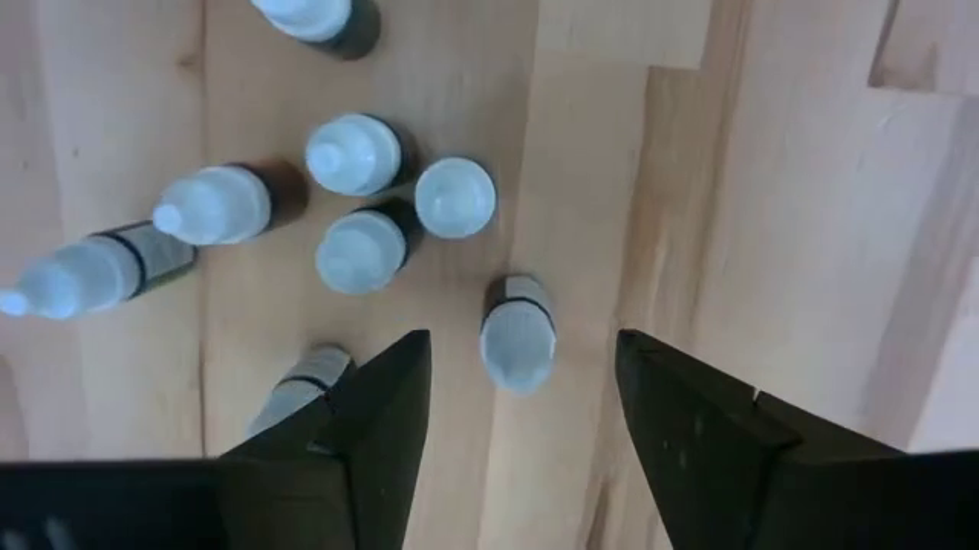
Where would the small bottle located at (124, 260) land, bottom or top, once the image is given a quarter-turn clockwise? Top
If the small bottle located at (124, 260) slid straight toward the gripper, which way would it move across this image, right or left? Right
